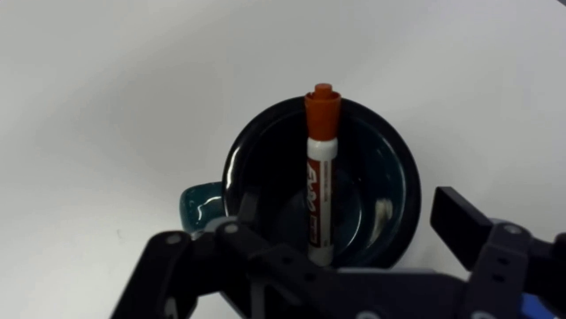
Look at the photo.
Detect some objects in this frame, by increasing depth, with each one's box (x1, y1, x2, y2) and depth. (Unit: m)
orange Expo marker: [305, 84, 341, 266]; 0.158 m
dark teal mug: [180, 97, 421, 268]; 0.186 m

